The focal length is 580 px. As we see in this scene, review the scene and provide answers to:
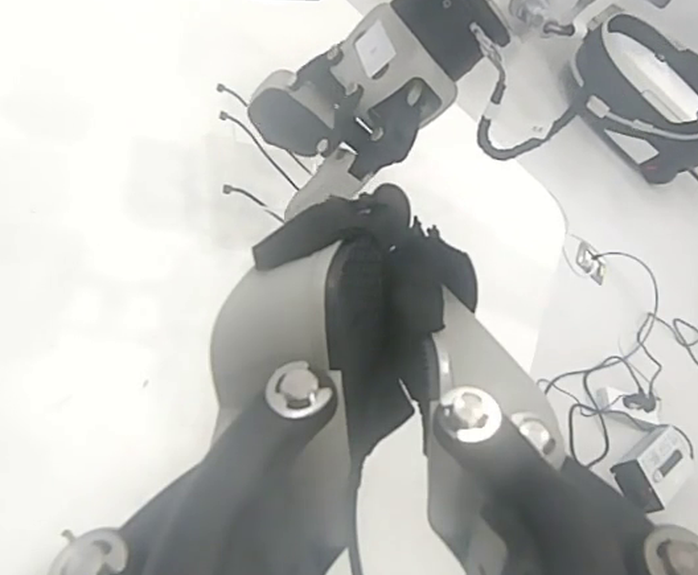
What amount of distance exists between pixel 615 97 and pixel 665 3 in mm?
2221

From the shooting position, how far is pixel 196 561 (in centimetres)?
7.1

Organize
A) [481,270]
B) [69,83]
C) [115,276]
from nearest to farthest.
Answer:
1. [115,276]
2. [69,83]
3. [481,270]

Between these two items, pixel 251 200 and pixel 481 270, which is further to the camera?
pixel 481 270

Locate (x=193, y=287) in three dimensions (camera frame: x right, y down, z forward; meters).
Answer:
(-0.091, -0.002, 0.366)

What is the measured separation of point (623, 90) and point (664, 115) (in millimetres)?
186

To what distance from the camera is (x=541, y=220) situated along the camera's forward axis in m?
0.60

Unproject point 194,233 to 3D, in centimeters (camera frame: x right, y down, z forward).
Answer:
(-9.6, -3.6, 38.6)

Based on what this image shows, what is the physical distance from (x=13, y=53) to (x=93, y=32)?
0.194 feet

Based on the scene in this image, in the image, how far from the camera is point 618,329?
1829 millimetres

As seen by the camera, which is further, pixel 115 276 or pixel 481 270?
pixel 481 270

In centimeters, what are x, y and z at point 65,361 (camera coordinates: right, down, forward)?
(-14.0, 3.5, 31.2)

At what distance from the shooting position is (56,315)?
0.32m

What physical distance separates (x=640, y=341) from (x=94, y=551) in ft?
6.70

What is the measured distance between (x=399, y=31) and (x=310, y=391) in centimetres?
25.9

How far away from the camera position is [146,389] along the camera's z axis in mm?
325

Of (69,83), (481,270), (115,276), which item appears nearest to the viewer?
(115,276)

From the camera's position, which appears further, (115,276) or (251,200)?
(251,200)

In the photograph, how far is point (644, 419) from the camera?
162.4cm

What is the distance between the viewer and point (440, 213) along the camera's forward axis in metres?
0.52

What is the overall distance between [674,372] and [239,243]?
1.89m

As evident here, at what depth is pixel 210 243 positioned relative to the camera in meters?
0.39

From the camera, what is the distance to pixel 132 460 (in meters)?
0.31
